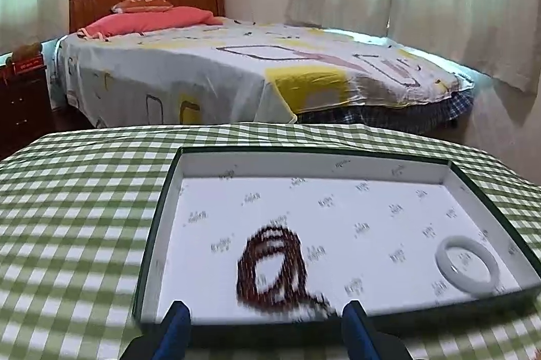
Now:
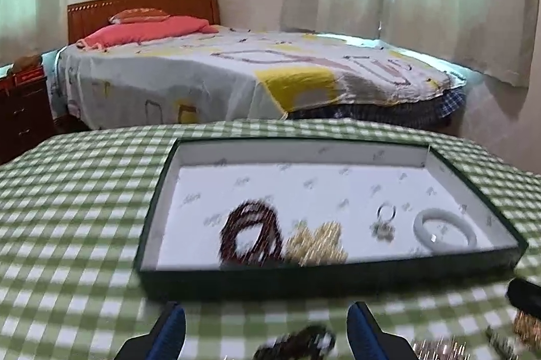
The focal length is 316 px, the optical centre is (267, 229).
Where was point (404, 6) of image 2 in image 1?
[414, 4]
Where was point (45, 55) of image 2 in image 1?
[45, 44]
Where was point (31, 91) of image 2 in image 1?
[30, 80]
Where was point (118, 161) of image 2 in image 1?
[114, 167]
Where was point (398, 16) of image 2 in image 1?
[408, 13]
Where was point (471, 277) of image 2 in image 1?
[493, 315]
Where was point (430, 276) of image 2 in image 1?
[453, 314]
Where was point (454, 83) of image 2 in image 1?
[463, 85]
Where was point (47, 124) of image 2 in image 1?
[46, 114]
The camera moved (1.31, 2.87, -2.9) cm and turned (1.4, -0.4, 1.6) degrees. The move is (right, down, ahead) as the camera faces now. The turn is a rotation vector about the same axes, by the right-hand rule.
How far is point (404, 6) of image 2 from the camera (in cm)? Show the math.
Match in image 1: (414, 4)
Lens distortion: too large to triangulate
Depth ≈ 128.4 cm
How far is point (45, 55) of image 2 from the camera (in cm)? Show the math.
Match in image 1: (45, 44)
Lens distortion: too large to triangulate
Depth ≈ 150.8 cm
